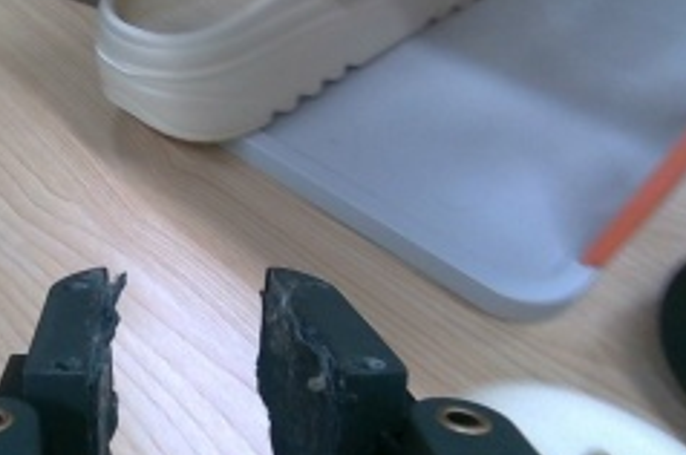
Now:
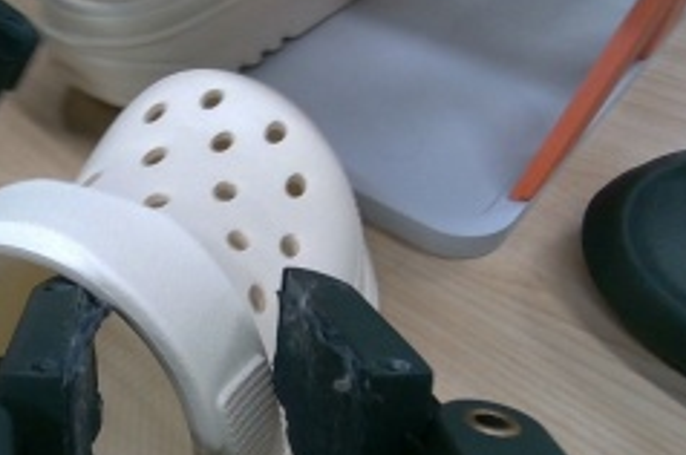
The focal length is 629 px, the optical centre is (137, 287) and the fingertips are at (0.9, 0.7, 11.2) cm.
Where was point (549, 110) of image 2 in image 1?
[634, 164]
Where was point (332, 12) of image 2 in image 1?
[401, 39]
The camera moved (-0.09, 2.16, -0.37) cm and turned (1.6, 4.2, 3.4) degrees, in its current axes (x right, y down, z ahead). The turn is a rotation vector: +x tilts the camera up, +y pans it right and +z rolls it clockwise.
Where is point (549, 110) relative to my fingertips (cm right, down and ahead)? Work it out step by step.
Same point in image 1: (634, 164)
Lens distortion: small
Without the rotation = (634, 164) rotated by (-1.6, -4.2, -3.4) degrees = (554, 162)
Disparity in y = 162 - 110 = 52 px
Pixels from centre = 162 - 287 = -125 px
Depth = (focal length * move down - pixels from centre * move ahead) / disparity = (629 * 2.16 - (-125) * (-0.37)) / 52 = (1358.64 - 46.25) / 52 = 1312.39 / 52 = 25.2 cm
Right of the camera ≈ 16.7 cm
Down from the camera ≈ -7.2 cm
Offset = (right, down, depth) - fingertips = (16.7, -7.2, 25.2) - (0.9, 0.7, 11.2) = (15.8, -7.9, 14.0) cm
Between the fingers? no
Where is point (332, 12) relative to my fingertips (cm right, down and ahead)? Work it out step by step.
Same point in image 1: (401, 39)
Lens distortion: small
Without the rotation = (401, 39) rotated by (-1.6, -4.2, -3.4) degrees = (332, 52)
Disparity in y = 52 - 12 = 40 px
Pixels from centre = 52 - 287 = -235 px
Depth = (focal length * move down - pixels from centre * move ahead) / disparity = (629 * 2.16 - (-235) * (-0.37)) / 40 = (1358.64 - 86.95) / 40 = 1271.69 / 40 = 31.8 cm
Right of the camera ≈ 10.0 cm
Down from the camera ≈ -14.0 cm
Offset = (right, down, depth) - fingertips = (10.0, -14.0, 31.8) - (0.9, 0.7, 11.2) = (9.1, -14.7, 20.6) cm
Between the fingers? no
